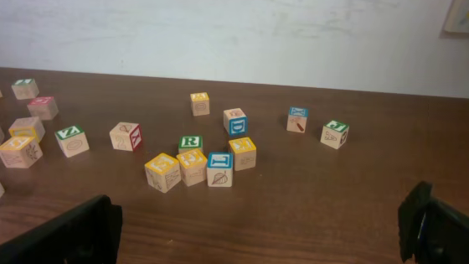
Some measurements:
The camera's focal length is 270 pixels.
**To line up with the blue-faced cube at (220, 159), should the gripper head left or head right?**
left

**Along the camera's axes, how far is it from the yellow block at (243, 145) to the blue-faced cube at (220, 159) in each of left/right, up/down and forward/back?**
left by 28 mm, down by 14 mm and back by 29 mm

